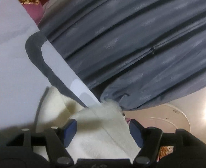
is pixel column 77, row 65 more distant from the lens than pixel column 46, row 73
yes

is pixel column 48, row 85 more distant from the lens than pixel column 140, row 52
no

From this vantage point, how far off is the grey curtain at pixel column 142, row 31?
about 102.4 cm

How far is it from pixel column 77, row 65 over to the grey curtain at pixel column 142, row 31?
about 63.4 cm

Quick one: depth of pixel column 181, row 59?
about 109.9 cm

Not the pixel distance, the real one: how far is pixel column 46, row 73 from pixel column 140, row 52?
about 105.8 cm

